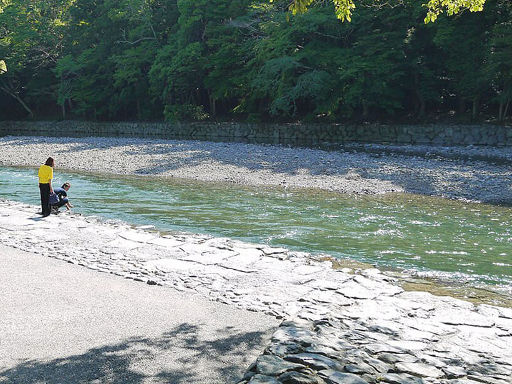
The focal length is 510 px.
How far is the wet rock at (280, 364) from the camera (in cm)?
393.4
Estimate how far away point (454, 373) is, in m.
4.113
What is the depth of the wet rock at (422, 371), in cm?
409.0
